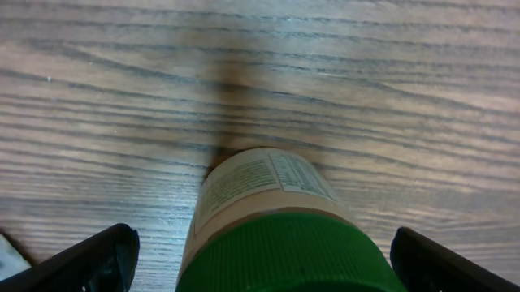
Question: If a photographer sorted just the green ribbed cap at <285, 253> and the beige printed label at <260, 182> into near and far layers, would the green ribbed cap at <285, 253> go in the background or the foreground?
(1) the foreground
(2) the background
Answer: (1)

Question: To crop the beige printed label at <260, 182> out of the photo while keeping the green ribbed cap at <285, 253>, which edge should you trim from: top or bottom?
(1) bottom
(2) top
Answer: (2)

